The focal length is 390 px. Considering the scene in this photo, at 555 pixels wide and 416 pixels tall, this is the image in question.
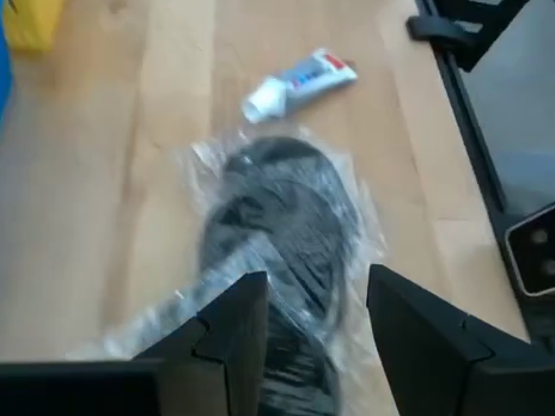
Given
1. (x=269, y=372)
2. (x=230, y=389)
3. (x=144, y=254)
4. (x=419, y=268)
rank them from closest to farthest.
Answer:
(x=230, y=389), (x=269, y=372), (x=144, y=254), (x=419, y=268)

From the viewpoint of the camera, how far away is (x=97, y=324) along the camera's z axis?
180mm

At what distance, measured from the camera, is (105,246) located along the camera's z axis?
19.8 centimetres

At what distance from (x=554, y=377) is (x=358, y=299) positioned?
0.172m

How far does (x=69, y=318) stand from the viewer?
0.179 metres

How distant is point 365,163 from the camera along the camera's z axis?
0.846 feet

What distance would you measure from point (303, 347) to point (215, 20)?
247 mm

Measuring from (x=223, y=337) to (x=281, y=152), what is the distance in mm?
188

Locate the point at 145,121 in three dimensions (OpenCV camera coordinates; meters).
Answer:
(-0.082, -0.054, 0.240)

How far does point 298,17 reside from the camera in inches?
12.55

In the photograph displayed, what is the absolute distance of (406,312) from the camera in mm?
80

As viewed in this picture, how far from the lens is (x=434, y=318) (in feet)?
0.239

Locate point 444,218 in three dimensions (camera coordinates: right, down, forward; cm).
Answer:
(10.8, 0.7, 24.9)

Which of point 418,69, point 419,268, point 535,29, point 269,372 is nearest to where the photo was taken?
point 269,372

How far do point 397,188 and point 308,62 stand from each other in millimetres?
109

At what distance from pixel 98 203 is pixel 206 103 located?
0.096 metres

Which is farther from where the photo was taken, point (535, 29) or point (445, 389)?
point (535, 29)

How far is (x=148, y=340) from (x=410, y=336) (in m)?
0.138

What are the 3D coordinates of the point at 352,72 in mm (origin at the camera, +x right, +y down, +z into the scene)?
(56, -102, 292)

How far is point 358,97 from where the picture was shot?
0.941 ft

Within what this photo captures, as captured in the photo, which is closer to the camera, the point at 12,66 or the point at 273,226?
the point at 273,226

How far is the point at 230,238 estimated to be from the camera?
0.198m

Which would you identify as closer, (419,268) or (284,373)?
(284,373)
